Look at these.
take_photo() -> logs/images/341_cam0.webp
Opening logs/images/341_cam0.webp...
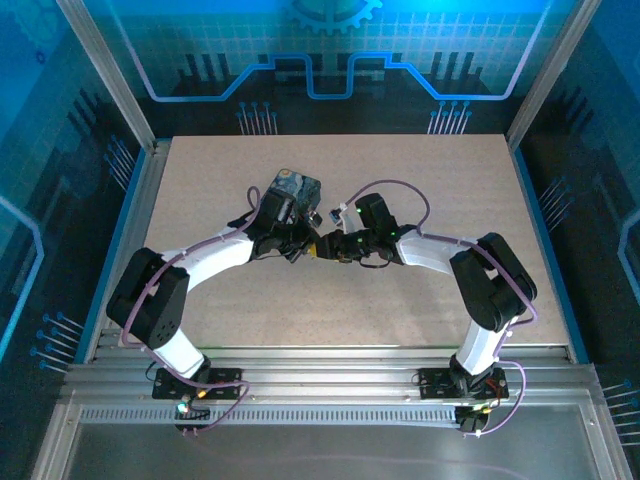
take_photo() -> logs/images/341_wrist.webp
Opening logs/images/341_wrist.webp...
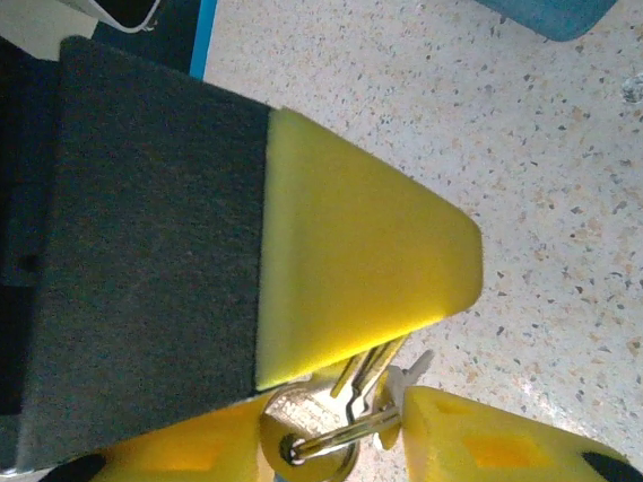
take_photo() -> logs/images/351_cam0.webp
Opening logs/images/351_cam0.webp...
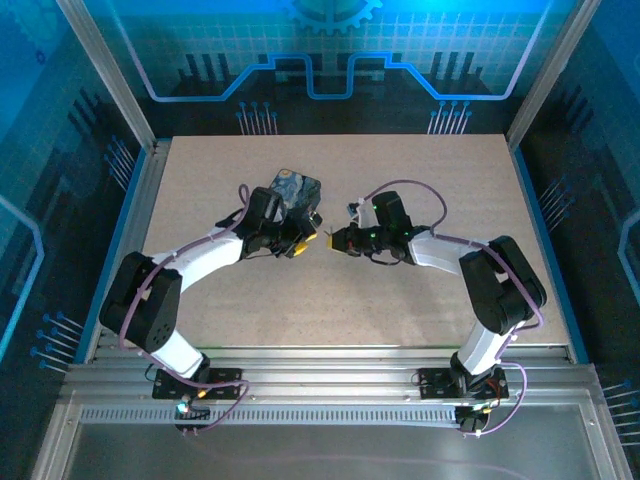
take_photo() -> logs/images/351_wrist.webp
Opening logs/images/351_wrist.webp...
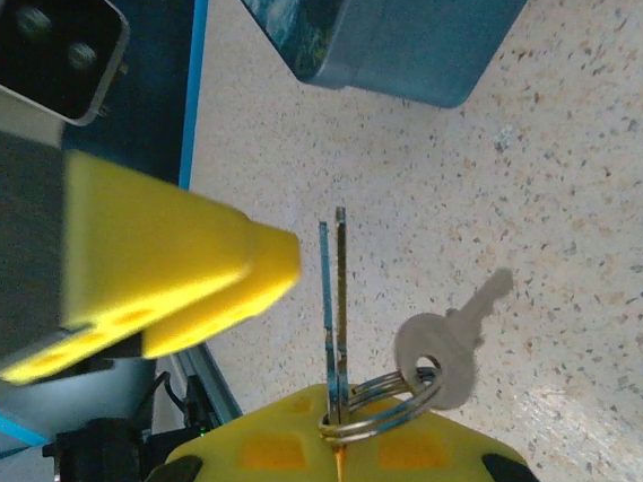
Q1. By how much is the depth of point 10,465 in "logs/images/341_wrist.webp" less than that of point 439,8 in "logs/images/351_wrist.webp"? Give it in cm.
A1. 8.7

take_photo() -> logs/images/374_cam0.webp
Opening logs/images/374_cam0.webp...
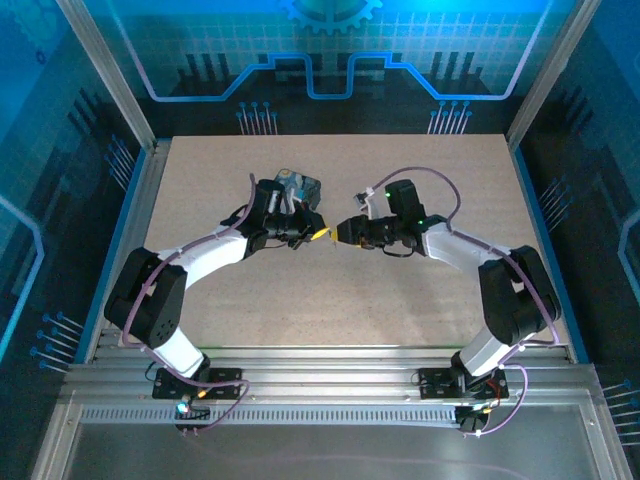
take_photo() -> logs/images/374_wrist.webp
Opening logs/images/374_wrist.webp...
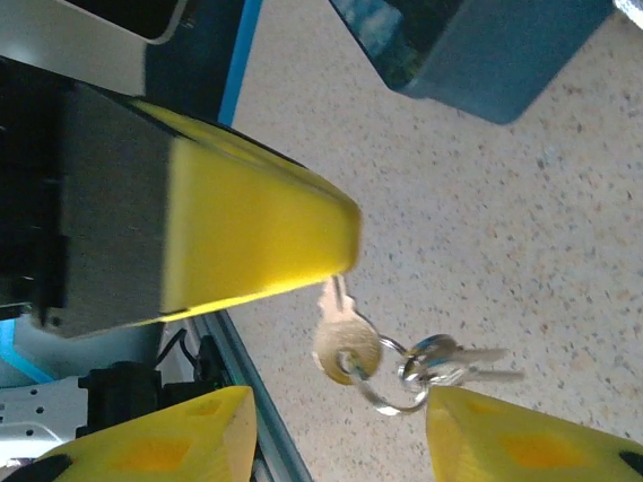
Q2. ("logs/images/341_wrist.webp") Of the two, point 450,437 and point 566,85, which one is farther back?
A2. point 566,85

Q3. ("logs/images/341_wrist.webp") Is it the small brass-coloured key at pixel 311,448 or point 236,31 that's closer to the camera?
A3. small brass-coloured key at pixel 311,448

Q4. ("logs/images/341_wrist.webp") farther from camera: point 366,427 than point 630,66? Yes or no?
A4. no

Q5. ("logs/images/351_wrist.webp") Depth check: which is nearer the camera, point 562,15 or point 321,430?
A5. point 321,430

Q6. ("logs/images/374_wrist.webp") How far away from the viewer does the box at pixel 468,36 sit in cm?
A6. 17.1

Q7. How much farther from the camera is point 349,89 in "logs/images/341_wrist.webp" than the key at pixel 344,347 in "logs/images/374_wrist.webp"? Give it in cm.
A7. 16.6

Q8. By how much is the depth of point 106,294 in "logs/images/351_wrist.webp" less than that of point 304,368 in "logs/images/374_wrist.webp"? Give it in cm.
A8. 29.1

